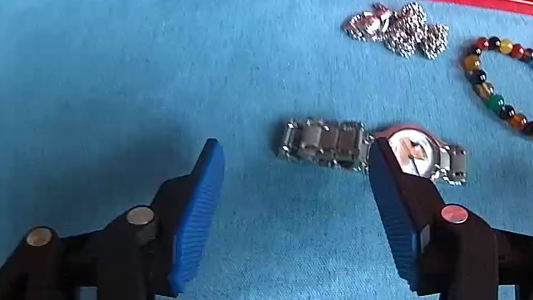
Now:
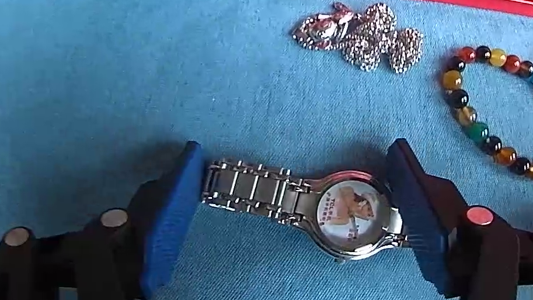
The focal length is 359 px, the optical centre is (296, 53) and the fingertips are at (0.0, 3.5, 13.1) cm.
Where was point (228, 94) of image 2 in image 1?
[296, 76]
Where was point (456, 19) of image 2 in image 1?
[471, 16]
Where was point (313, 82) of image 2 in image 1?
[364, 66]
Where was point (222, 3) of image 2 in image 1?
[281, 2]
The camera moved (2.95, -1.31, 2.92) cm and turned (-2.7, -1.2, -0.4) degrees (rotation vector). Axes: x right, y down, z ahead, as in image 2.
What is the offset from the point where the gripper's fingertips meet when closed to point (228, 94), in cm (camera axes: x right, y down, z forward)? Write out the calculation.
Match in image 1: (296, 76)
Lens distortion: small
Without the rotation = (296, 76) rotated by (2.7, 1.2, 0.4) degrees = (303, 59)
Parallax in x = 303 − 228 = 75 px
Pixels from centre = 303 − 296 = 7 px
Depth = (focal length × move right − pixels from centre × move ahead) ÷ parallax = (359 × 2.95 − 7 × 2.92) ÷ 75 = (1059.05 − 20.44) ÷ 75 = 1038.61 ÷ 75 = 13.8 cm
Right of the camera = (x − centre x) × depth ÷ focal length = (228 − 296) × 13.8 ÷ 359 = -2.6 cm
Down from the camera = (y − centre y) × depth ÷ focal length = (94 − 53) × 13.8 ÷ 359 = 1.6 cm
From the fingertips = (right, down, depth) − fingertips = (-2.6, 1.6, 13.8) − (0.0, 3.5, 13.1) = (-2.6, -1.9, 0.7) cm
If I closed now, would that point be between the fingertips? maybe
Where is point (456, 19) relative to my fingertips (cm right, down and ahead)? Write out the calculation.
Match in image 1: (471, 16)
Lens distortion: too large to triangulate
Depth by eye ≈ 15.6 cm
Right of the camera ≈ 7.5 cm
Down from the camera ≈ -1.6 cm
From the fingertips = (right, down, depth) − fingertips = (7.5, -1.6, 15.6) − (0.0, 3.5, 13.1) = (7.5, -5.1, 2.5) cm
If I closed now, would that point be between the fingertips? no
